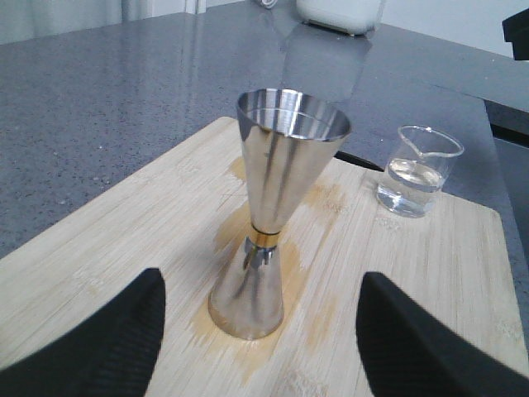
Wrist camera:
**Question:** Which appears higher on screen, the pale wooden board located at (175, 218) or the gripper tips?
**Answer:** the pale wooden board located at (175, 218)

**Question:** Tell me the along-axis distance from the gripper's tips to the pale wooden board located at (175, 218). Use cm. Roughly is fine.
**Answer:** around 15cm

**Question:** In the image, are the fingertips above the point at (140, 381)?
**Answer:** yes

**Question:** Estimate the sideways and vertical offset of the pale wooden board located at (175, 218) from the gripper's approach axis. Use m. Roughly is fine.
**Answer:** 0.06m to the left, 0.05m down

